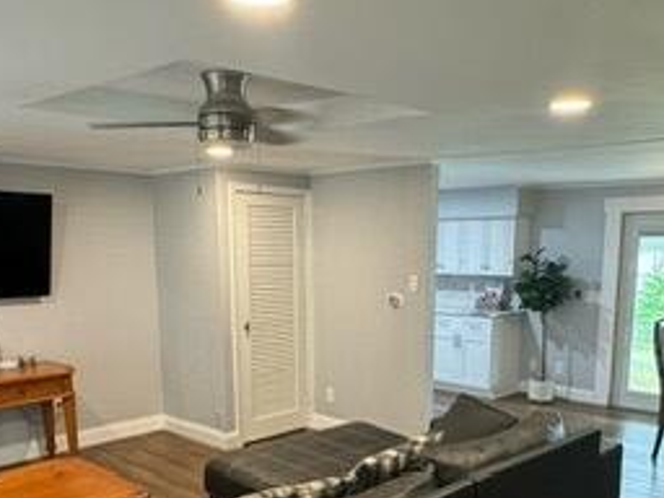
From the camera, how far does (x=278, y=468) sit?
306 centimetres

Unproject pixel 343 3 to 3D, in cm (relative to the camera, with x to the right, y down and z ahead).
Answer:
(3, -57, 176)

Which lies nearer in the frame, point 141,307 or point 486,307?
point 141,307

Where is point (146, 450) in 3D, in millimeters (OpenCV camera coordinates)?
(-1426, 1578, 5069)

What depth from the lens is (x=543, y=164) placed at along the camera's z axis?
512 cm

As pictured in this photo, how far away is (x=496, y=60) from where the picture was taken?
2266mm

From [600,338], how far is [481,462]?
15.2 feet

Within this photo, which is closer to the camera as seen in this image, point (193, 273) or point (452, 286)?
point (193, 273)

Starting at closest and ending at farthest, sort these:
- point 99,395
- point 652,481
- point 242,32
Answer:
point 242,32, point 652,481, point 99,395

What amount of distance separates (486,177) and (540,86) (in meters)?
3.56

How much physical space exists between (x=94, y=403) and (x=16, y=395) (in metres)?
0.96

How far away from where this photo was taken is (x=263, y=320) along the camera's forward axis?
17.7ft

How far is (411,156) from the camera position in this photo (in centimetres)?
481

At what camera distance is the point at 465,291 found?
722 cm

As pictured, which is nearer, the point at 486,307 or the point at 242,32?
the point at 242,32

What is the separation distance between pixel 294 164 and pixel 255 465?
2627 mm

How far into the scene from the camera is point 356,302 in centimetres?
541

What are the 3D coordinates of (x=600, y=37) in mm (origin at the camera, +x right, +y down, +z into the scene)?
(756, -567, 2002)

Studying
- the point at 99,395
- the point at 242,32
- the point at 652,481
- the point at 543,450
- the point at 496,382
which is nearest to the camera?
the point at 242,32

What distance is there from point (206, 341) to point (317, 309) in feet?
3.24

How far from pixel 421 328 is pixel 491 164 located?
132 centimetres

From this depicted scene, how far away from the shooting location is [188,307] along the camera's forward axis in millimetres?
5436

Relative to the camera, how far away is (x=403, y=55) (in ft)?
7.26
